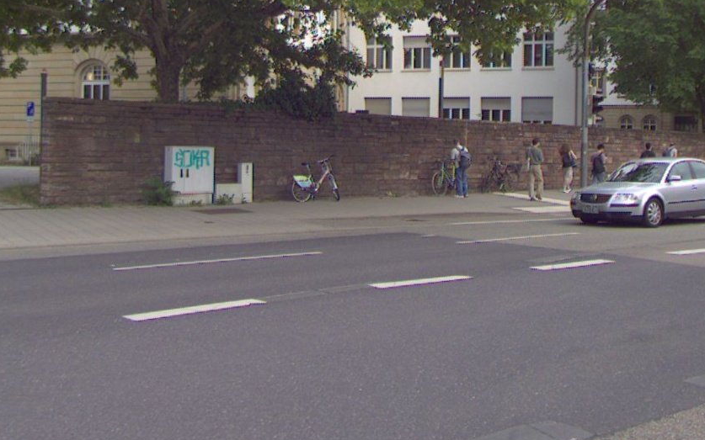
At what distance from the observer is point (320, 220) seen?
15.8 meters

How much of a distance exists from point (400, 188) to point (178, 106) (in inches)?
276

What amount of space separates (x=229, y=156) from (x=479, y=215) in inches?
269

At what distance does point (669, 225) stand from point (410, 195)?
774 cm

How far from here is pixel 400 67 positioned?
48.6 m

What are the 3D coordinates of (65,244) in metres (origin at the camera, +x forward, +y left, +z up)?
(11.76, 4.12, -0.34)

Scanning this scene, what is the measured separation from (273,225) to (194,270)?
5.40m

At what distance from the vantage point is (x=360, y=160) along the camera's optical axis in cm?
2371

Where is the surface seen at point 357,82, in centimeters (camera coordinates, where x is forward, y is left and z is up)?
(4947, -28, 794)

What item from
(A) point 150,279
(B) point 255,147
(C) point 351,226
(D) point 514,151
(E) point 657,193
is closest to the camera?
(A) point 150,279

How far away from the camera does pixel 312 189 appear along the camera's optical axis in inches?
862

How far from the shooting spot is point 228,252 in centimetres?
1094

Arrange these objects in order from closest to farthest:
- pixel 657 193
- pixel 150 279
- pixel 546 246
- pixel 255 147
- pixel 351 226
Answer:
pixel 150 279 < pixel 546 246 < pixel 351 226 < pixel 657 193 < pixel 255 147

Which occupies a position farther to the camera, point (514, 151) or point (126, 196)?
point (514, 151)

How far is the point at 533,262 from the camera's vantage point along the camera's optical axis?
10262mm

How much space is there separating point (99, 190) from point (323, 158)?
616cm

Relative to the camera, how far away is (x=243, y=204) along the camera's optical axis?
59.0ft

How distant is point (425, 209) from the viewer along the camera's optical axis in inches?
765

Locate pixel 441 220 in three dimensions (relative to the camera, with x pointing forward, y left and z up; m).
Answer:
(16.03, -1.69, 0.00)

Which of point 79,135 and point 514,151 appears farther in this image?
point 514,151

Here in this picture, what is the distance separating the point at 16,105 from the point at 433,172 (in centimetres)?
2318

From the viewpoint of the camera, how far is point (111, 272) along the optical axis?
910 centimetres
